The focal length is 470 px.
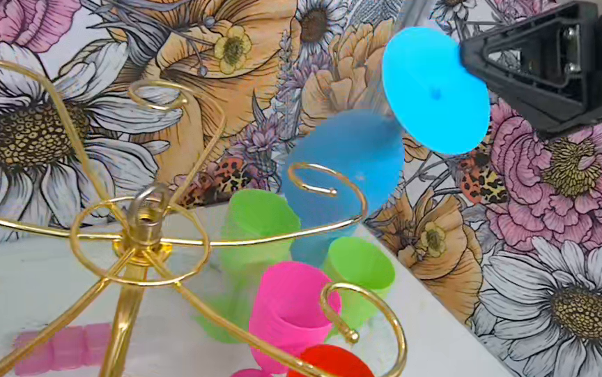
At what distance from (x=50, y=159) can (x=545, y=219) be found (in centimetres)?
71.7

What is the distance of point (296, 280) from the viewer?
0.504m

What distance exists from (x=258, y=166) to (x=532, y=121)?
0.606 m

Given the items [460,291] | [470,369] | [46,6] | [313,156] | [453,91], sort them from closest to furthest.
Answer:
1. [453,91]
2. [313,156]
3. [46,6]
4. [470,369]
5. [460,291]

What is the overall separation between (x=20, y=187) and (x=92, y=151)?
0.282ft

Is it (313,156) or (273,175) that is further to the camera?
(273,175)

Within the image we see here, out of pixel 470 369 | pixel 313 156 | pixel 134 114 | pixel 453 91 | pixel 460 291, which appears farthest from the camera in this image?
pixel 460 291

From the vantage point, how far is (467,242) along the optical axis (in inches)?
33.22

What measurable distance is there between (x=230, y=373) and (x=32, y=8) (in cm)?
41.6

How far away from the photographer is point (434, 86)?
0.869 ft

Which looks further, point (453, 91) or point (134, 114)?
point (134, 114)

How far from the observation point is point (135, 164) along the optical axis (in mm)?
694

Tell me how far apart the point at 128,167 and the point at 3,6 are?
0.779 ft

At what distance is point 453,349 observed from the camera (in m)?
0.720

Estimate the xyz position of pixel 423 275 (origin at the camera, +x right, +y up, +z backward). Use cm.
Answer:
(25.4, -16.6, -92.3)

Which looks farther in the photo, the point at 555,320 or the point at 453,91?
the point at 555,320

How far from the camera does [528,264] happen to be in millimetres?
763

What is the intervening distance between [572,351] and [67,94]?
0.808 meters

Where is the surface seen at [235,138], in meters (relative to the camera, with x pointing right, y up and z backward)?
(-0.098, 0.073, -0.785)

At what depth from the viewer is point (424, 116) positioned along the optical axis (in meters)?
0.257

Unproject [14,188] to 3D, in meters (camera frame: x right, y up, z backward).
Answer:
(-0.330, -0.003, -0.612)

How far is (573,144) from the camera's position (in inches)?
27.20

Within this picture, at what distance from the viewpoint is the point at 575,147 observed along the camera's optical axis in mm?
689
